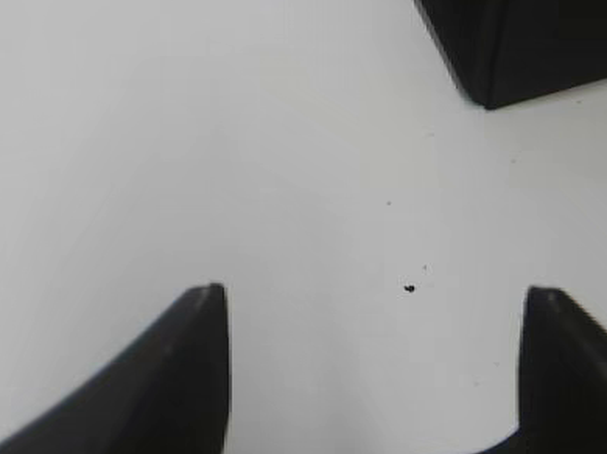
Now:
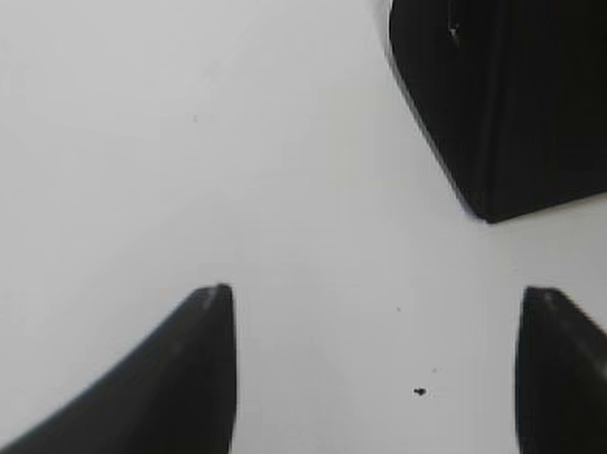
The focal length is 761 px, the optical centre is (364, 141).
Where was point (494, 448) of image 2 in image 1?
[484, 348]
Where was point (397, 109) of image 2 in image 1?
out of view
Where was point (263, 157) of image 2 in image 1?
[242, 33]
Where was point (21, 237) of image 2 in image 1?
out of view
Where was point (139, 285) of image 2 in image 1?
[110, 176]
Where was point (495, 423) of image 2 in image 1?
[486, 323]
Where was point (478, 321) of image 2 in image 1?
[472, 216]
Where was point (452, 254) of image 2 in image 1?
[446, 144]
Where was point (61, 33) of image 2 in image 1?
out of view
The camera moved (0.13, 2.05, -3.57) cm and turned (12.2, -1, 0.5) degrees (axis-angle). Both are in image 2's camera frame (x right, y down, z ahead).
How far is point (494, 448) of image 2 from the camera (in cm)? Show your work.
Match in image 1: (484, 348)
Lens distortion: small
With the camera's turn undone = (484, 348) rotated by (-12.2, 1, -0.5) degrees = (511, 535)
Disparity in y = 535 − 448 = 87 px
Pixels from centre = 535 − 141 = 394 px
Depth = (focal length × move down − pixels from centre × move ahead) ÷ disparity = (761 × 2.05 − 394 × (-3.57)) ÷ 87 = (1560.05 − (-1406.58)) ÷ 87 = 2966.63 ÷ 87 = 34.1 cm
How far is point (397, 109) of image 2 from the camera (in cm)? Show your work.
Match in image 1: out of view, so can't triangulate
Depth ≈ 46.3 cm
